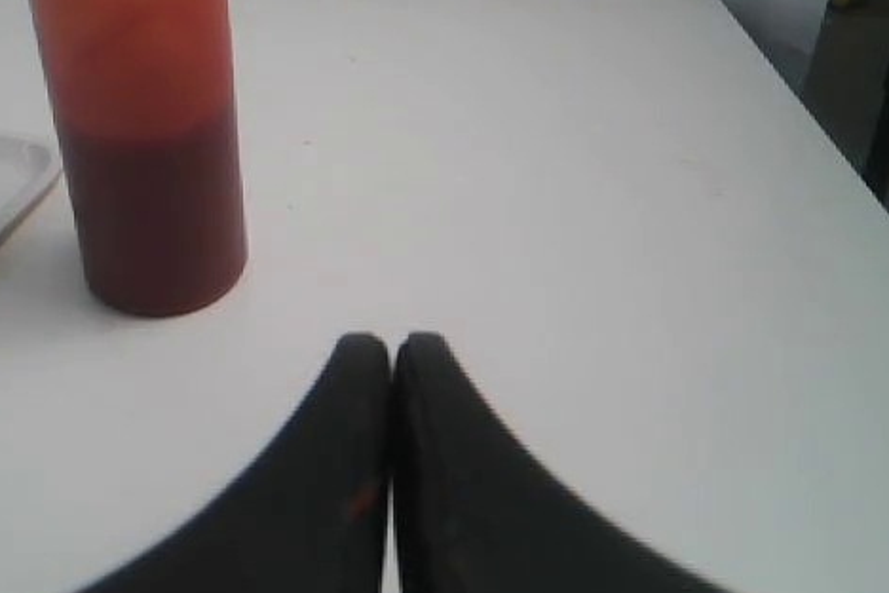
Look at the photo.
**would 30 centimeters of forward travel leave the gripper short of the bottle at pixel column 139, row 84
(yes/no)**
no

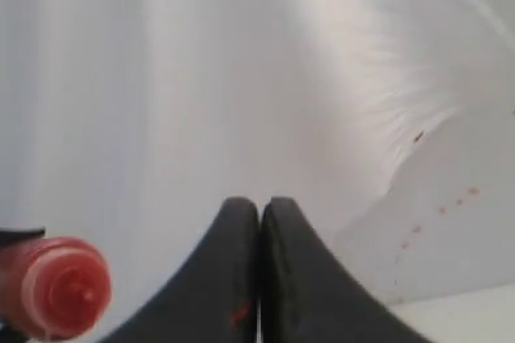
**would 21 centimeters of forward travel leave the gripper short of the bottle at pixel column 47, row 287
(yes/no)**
yes

